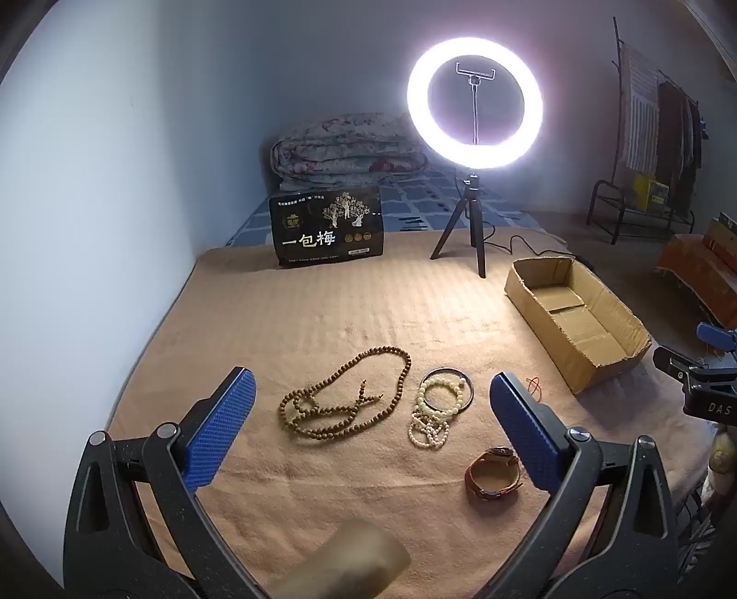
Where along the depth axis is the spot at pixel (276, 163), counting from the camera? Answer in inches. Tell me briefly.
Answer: In this image, the depth of the spot at pixel (276, 163) is roughly 43.6in.
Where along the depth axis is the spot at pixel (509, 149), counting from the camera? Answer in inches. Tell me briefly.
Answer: In this image, the depth of the spot at pixel (509, 149) is roughly 17.6in.
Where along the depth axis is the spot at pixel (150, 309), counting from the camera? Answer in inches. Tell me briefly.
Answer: In this image, the depth of the spot at pixel (150, 309) is roughly 17.3in.
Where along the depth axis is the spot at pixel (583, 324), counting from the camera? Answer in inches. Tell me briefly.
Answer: In this image, the depth of the spot at pixel (583, 324) is roughly 15.5in.
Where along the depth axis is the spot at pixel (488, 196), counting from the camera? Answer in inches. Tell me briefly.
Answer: In this image, the depth of the spot at pixel (488, 196) is roughly 41.6in.
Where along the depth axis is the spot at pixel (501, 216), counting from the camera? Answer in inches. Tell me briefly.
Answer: In this image, the depth of the spot at pixel (501, 216) is roughly 33.7in.
